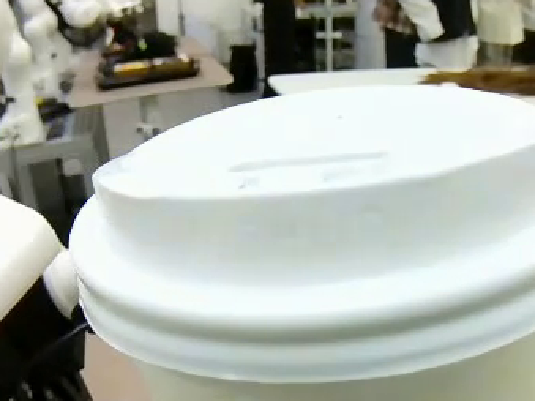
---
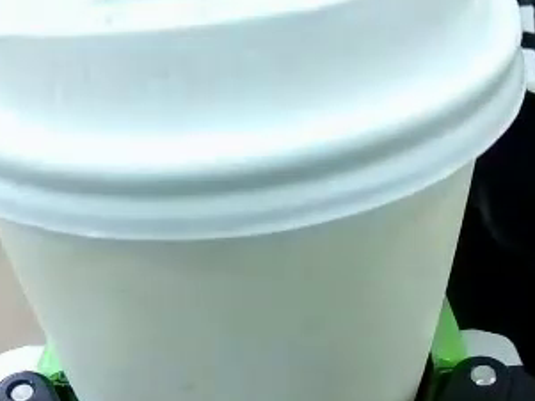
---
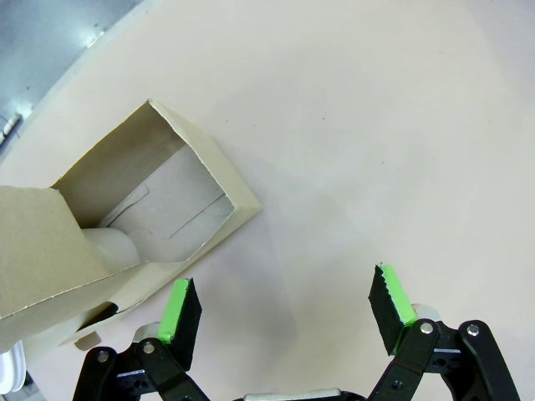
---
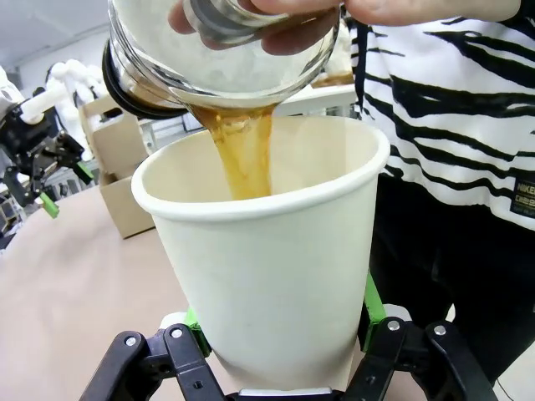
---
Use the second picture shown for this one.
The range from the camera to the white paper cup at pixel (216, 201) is 2.3 in.
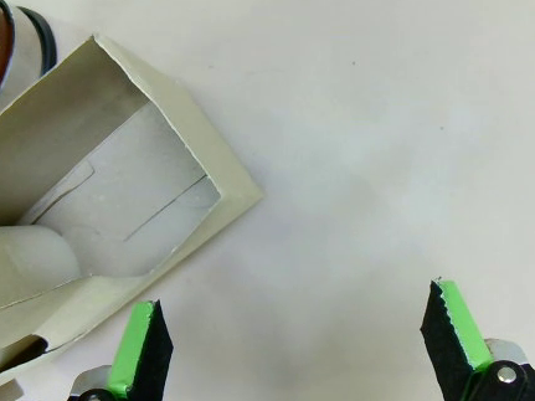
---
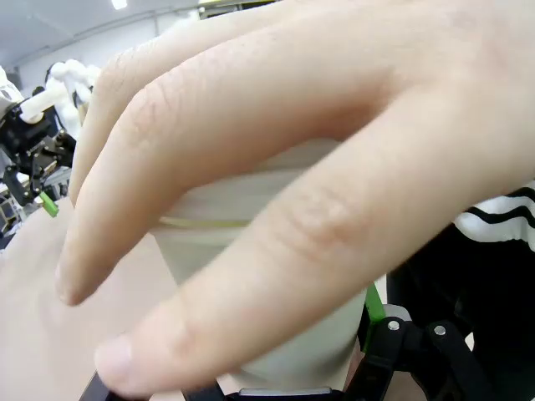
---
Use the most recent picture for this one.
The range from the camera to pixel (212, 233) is 2.8 in.
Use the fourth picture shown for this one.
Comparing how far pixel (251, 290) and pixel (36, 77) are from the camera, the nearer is pixel (251, 290).
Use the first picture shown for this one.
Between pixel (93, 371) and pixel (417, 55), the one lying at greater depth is pixel (417, 55).
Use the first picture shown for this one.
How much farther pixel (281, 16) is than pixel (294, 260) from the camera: 169.1 in.
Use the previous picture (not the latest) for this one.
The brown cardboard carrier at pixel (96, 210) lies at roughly 10.1 in from the camera.
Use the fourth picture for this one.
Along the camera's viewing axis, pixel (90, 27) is 162.9 in out.
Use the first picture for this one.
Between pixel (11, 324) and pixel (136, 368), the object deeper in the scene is pixel (136, 368).
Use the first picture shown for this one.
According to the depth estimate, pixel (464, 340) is 2.2 in from the camera.
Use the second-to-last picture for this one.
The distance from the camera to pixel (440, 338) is 4.7 in.
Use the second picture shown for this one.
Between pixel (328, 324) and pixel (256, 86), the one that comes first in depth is pixel (256, 86).
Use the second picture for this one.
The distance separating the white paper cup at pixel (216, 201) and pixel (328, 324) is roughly 1.1 in.
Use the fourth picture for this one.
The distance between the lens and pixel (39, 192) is 14.2 in.
